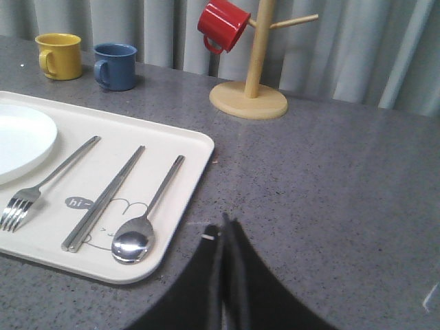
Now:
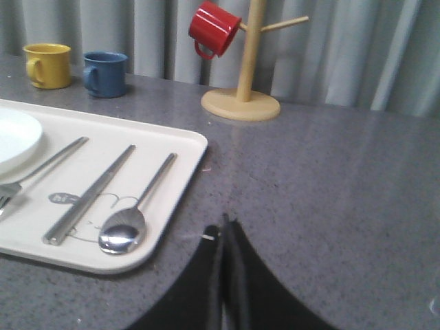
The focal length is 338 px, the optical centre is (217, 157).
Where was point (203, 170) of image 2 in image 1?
[208, 175]
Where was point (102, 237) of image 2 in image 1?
[115, 244]
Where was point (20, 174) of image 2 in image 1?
[39, 175]
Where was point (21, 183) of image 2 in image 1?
[40, 188]
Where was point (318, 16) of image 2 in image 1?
[331, 12]
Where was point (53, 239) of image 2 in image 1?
[71, 247]
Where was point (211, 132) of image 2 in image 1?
[218, 131]
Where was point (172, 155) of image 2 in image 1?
[180, 157]
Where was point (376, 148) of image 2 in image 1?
[379, 153]
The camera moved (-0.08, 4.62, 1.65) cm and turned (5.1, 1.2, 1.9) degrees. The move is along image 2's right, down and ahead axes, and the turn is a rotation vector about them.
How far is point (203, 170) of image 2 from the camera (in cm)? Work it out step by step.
Same point in image 1: (208, 175)
Lens distortion: small
Corrected for the turn = (208, 175) rotated by (-5.1, -1.2, -1.9) degrees = (202, 206)
Parallax in y = 206 - 170 = 36 px
Pixels from centre = 206 - 157 = 49 px
Depth = (focal length × move down - pixels from centre × move ahead) / parallax = (338 × 4.62 - 49 × 1.65) / 36 = (1561.56 - 80.85) / 36 = 1480.71 / 36 = 41.1 cm
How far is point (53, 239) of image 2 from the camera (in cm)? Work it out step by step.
Same point in image 1: (71, 247)
Lens distortion: small
Corrected for the turn = (71, 247) rotated by (-5.1, -1.2, -1.9) degrees = (62, 286)
Parallax in y = 286 - 239 = 47 px
Pixels from centre = 286 - 157 = 129 px
Depth = (focal length × move down - pixels from centre × move ahead) / parallax = (338 × 4.62 - 129 × 1.65) / 47 = (1561.56 - 212.85) / 47 = 1348.71 / 47 = 28.7 cm
